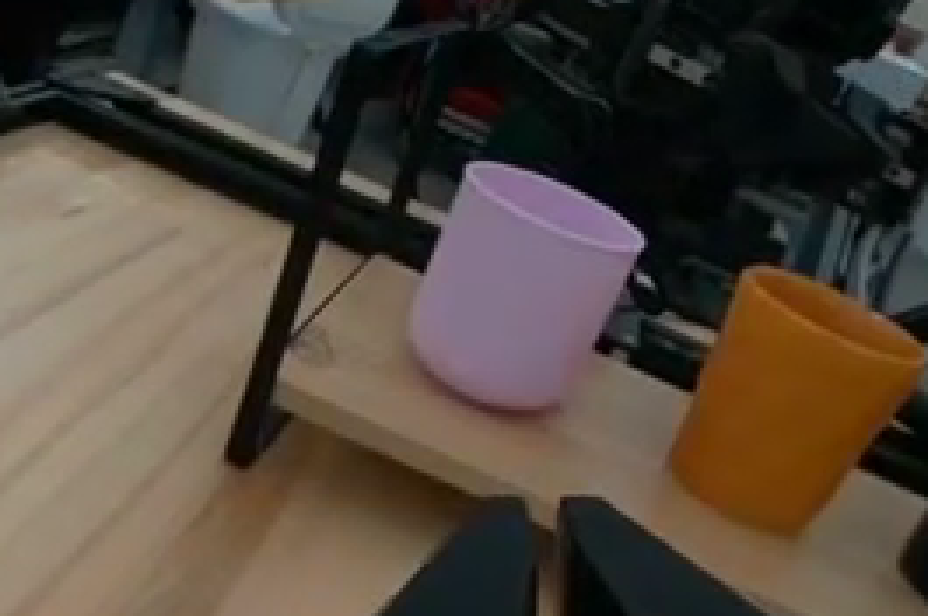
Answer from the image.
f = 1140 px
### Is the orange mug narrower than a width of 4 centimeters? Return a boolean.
False

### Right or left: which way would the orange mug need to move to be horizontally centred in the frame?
Left.

